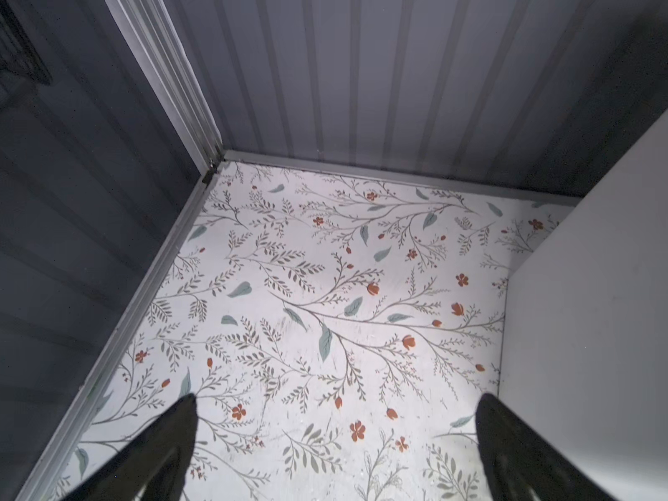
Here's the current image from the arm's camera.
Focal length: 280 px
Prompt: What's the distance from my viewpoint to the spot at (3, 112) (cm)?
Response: 25 cm or so.

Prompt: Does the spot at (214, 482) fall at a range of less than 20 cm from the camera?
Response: Nope

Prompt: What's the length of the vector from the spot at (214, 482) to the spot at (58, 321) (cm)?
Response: Around 25 cm.

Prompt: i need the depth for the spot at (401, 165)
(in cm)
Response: About 48 cm from the camera.

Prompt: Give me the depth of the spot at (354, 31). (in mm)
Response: About 333 mm.

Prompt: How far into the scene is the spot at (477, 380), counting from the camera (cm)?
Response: Its depth is about 31 cm.

